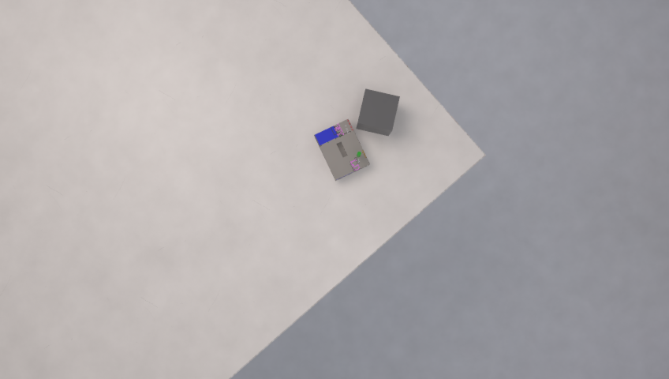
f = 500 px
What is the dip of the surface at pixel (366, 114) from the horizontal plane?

approx. 0 degrees

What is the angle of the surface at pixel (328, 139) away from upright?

approx. 90 degrees

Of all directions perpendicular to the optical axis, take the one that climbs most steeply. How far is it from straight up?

approx. 88 degrees

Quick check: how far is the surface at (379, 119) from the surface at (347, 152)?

approx. 2.8 inches

